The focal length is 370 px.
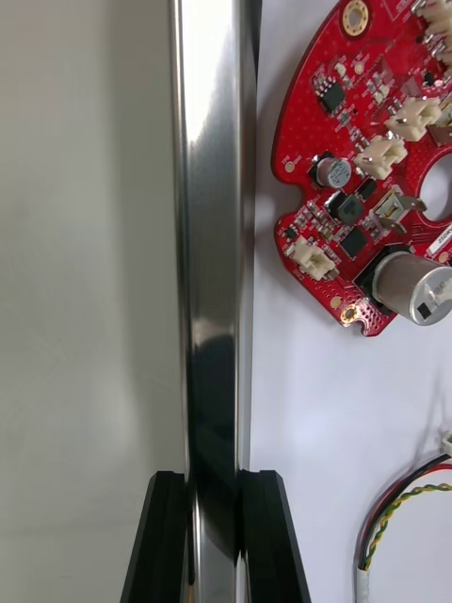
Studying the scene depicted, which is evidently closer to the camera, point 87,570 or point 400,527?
point 87,570

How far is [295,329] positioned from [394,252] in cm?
3.9

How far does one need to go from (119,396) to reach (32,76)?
89 mm

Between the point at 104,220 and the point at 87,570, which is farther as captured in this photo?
the point at 87,570

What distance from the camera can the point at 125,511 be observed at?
0.130 m

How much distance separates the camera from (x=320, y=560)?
15.4 centimetres

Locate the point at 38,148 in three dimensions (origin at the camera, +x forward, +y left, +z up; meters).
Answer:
(0.092, 0.045, 0.038)

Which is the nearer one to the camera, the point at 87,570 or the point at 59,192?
the point at 59,192

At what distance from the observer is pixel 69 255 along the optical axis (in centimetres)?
10.1

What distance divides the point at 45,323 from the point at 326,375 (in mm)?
92

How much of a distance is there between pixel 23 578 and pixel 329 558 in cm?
11.9

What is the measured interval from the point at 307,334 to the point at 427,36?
89 millimetres

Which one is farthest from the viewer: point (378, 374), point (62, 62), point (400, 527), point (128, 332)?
point (400, 527)

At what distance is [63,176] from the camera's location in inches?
3.74

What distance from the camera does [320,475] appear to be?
14.3 cm

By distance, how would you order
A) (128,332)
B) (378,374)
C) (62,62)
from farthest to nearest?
(378,374), (128,332), (62,62)

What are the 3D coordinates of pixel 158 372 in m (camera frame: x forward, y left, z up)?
(0.116, 0.018, -0.022)

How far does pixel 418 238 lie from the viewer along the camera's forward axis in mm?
117

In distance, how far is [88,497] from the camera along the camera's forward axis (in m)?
0.125

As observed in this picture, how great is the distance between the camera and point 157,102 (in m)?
0.093

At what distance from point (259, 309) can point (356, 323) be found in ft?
0.115

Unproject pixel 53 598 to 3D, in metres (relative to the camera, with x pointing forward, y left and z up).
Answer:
(0.136, 0.061, -0.110)

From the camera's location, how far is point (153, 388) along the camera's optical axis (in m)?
0.117
